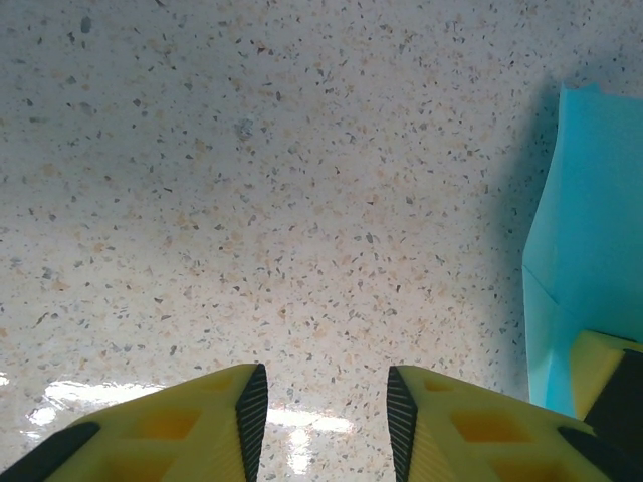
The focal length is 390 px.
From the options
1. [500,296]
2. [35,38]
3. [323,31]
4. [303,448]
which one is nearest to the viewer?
[35,38]

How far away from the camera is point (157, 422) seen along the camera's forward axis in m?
0.07

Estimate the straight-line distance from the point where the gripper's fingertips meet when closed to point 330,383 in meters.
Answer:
0.10

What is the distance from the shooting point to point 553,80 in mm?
204

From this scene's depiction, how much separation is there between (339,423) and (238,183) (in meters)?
0.12

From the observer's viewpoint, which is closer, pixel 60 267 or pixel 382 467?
pixel 60 267

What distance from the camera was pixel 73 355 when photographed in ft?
0.49

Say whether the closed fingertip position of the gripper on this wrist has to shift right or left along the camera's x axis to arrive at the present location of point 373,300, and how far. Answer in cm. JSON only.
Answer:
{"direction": "right", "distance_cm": 2.3}

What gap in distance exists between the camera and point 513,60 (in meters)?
0.19

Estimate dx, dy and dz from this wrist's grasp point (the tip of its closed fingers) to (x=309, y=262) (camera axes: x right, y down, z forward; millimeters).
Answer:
(-6, -24, 80)

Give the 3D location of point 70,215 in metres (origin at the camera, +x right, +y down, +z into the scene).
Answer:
(-0.092, -0.009, 0.142)

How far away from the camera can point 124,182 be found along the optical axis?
0.480ft

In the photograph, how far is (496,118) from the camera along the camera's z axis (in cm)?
19.5

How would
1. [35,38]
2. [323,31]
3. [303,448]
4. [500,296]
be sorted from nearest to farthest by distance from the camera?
[35,38] < [323,31] < [303,448] < [500,296]

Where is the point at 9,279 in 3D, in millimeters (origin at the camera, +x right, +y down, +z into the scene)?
(-112, 14, 139)

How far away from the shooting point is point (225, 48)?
152mm

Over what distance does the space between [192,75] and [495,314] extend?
187 mm

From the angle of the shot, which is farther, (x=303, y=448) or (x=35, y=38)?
(x=303, y=448)

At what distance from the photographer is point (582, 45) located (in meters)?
0.21

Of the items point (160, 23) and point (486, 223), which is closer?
point (160, 23)

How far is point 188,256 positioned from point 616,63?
24.9 centimetres

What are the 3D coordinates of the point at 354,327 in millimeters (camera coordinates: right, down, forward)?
(15, 41, 184)

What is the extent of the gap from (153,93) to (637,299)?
0.24 m

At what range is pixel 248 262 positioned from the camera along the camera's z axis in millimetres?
165

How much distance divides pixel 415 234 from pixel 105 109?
0.14m

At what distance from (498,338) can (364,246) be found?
98 millimetres

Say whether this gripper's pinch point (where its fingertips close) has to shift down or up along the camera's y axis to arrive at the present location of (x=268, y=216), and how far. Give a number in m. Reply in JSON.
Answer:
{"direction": "up", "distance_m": 0.044}
